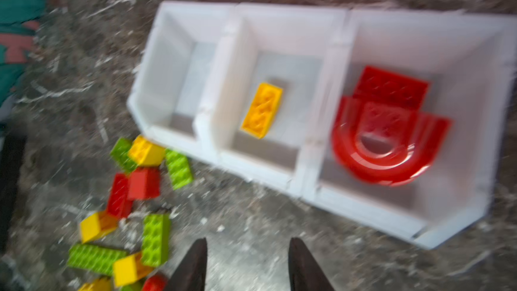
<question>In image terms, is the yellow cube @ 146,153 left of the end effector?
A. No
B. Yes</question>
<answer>B</answer>
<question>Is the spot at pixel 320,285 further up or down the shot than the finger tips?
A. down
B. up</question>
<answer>A</answer>
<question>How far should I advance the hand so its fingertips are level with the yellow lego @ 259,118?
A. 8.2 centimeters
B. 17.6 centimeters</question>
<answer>B</answer>
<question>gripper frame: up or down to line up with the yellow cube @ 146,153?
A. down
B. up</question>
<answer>A</answer>
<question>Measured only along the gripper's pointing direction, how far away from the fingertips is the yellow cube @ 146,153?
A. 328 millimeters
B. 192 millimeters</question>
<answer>B</answer>
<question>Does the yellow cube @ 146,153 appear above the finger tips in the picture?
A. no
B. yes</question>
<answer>B</answer>
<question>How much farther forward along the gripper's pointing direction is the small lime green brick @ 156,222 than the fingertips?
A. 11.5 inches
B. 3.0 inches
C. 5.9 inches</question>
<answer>C</answer>
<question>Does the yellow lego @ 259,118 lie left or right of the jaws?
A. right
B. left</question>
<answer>A</answer>
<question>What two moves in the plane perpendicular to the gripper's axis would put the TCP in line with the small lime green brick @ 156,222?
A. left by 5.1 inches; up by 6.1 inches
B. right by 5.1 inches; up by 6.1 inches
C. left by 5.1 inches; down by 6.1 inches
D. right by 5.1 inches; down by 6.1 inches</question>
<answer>C</answer>
